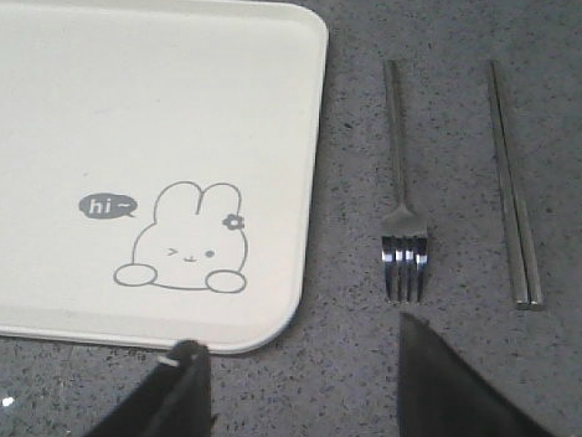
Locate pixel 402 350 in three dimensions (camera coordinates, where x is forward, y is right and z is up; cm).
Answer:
(10.8, 2.0, -2.3)

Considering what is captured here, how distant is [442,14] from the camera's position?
1.450ft

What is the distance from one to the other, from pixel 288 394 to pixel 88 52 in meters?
0.27

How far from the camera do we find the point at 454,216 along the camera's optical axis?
334 mm

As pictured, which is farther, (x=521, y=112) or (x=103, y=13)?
(x=103, y=13)

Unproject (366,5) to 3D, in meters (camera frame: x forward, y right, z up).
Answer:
(0.449, 0.056, 0.156)

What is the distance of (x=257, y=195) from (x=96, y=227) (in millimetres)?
89

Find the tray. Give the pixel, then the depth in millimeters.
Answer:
[89,92], 393 millimeters

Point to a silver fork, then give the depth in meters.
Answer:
(401, 204), 0.333 meters

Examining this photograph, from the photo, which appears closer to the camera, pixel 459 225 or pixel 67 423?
pixel 67 423

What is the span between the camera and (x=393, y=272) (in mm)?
310

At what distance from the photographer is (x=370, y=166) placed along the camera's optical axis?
35.6 centimetres

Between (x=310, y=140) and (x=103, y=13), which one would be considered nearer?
(x=310, y=140)

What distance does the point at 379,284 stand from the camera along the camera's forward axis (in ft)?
1.01

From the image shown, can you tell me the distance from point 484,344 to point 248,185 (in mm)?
151

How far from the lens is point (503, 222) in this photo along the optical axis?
0.33 meters

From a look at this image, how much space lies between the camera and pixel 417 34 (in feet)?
1.41

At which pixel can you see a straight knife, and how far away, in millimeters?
(516, 190), 339 millimeters

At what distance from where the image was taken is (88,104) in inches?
15.21

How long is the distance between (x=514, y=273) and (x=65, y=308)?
0.22 m
